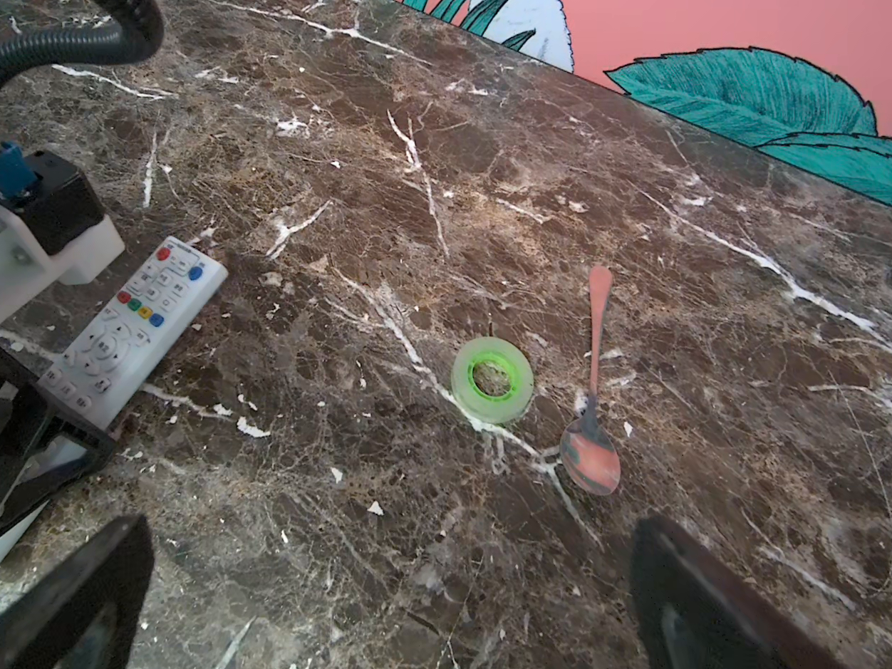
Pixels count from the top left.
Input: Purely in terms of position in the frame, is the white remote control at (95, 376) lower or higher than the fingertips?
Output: higher
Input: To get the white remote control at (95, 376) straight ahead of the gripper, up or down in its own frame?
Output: down
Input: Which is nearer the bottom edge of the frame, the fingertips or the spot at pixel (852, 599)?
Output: the spot at pixel (852, 599)
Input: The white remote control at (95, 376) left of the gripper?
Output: yes
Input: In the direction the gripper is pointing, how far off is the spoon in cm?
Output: 13.5 centimeters
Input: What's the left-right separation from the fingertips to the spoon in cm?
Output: right 11.7 centimeters
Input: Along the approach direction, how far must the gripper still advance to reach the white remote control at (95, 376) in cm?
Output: 16.1 centimeters
